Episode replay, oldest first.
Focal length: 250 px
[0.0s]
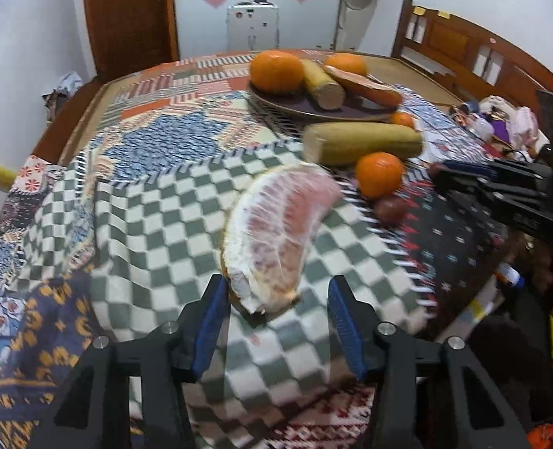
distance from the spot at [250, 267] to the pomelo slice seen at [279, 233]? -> 2.8 centimetres.
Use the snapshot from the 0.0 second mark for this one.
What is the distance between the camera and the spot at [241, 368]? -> 10.5 centimetres.
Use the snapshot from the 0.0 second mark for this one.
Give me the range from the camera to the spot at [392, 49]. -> 133.0 centimetres.
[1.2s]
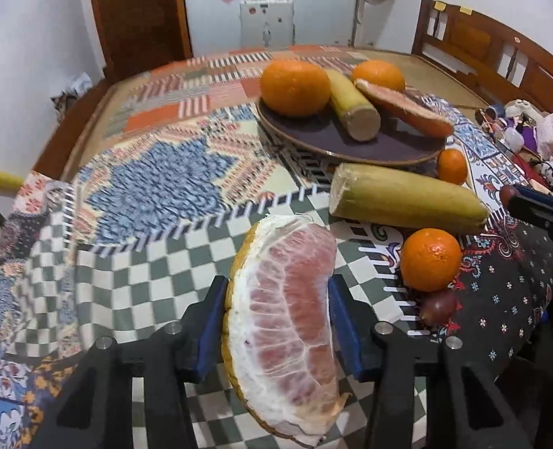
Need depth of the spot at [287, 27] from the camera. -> 126.9 centimetres.
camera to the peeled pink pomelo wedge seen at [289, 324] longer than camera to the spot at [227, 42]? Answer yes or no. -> No.
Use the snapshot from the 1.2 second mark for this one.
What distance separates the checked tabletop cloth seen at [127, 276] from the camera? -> 13.9 centimetres.
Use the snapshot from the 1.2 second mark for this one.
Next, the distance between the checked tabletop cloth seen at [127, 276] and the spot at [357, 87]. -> 25.2 centimetres.
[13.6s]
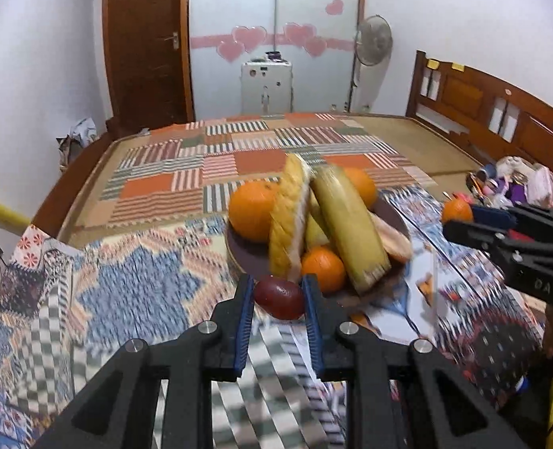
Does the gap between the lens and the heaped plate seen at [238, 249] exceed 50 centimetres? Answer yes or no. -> No.
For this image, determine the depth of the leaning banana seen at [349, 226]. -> 18.9 centimetres.
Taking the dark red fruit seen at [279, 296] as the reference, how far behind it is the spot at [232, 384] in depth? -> 4.8 centimetres.
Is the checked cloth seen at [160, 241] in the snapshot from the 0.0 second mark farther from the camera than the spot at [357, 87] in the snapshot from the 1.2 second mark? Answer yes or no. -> No.
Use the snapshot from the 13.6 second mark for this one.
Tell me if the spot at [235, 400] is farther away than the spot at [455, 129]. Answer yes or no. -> No.
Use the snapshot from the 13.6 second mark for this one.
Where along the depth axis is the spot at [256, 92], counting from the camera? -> 154.1 centimetres.
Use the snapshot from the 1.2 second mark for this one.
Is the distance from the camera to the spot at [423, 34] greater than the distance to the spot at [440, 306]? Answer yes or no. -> Yes.
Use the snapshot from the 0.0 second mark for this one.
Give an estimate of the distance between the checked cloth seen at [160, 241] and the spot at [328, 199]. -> 11.9 centimetres.
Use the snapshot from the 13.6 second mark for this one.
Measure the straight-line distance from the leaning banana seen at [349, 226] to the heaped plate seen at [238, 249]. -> 10.5 centimetres.
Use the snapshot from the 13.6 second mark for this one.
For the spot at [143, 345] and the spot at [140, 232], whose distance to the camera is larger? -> The spot at [140, 232].
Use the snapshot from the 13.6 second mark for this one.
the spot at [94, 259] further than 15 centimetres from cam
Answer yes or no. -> Yes.
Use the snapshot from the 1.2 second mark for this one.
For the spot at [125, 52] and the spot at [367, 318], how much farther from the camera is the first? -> 159.0 centimetres.
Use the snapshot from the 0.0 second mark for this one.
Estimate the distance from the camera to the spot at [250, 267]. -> 12.0 centimetres.
